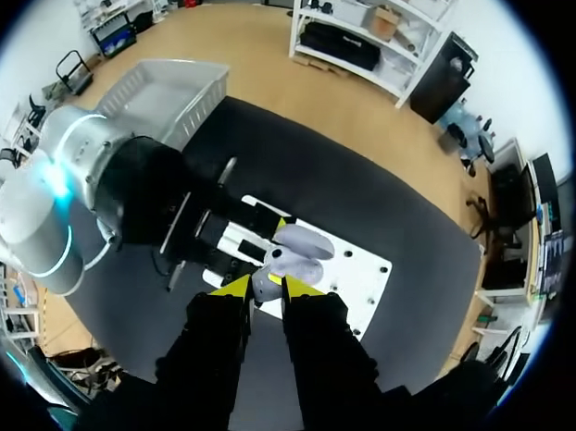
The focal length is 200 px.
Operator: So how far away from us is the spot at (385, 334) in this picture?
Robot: approx. 29.8 cm
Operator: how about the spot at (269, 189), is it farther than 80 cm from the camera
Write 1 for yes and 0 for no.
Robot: 0
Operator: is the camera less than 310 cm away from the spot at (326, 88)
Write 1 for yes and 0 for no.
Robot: 1
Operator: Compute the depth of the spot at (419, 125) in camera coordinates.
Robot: approx. 146.4 cm
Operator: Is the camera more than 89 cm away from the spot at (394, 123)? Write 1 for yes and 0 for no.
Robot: 1
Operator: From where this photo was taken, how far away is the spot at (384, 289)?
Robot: approx. 31.8 cm
